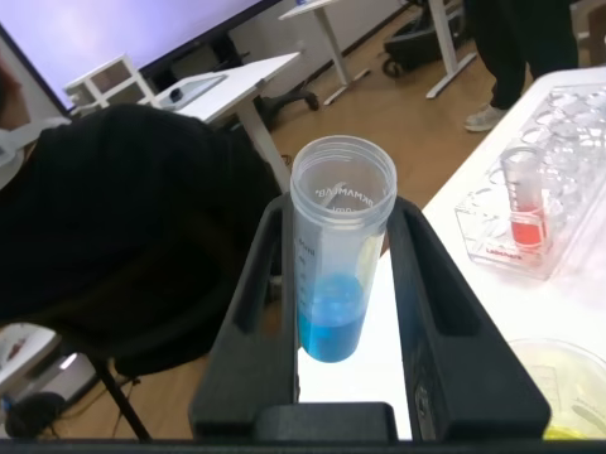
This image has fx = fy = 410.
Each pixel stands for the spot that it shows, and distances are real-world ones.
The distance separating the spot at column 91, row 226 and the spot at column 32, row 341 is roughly one hundred twenty-eight centimetres.
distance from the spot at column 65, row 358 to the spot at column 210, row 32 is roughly two hundred twenty-two centimetres
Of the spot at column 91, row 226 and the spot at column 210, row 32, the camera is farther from the spot at column 210, row 32.
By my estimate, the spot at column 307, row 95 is three hundred ten centimetres from the camera.
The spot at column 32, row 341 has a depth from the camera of one hundred sixty-three centimetres.
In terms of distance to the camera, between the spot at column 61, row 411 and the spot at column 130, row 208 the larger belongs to the spot at column 61, row 411.
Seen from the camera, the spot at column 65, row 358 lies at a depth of one hundred sixty-four centimetres.
